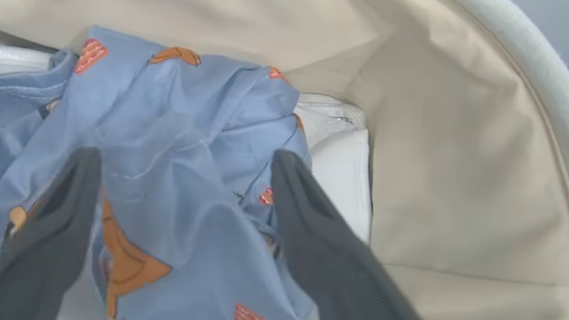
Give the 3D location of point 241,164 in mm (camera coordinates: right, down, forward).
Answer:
(-21, 3, 207)

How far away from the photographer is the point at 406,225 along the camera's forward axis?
253 mm

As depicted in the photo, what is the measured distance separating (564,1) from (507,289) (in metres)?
0.14

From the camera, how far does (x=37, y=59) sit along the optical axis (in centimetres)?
20.7

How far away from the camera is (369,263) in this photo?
0.250ft

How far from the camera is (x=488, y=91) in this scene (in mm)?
201

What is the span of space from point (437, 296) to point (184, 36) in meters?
0.18

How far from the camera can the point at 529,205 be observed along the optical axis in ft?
0.66

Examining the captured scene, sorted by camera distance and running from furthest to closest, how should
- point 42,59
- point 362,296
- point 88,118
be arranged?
point 42,59
point 88,118
point 362,296

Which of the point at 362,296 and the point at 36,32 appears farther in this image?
the point at 36,32

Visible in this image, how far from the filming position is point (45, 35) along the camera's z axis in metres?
0.20

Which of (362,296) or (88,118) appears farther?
(88,118)

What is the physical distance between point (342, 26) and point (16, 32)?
164 millimetres

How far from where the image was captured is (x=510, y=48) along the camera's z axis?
0.608 ft

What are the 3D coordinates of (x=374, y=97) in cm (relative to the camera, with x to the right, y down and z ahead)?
(5.2, -3.7, 26.3)

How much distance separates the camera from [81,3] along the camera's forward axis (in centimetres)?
18.7
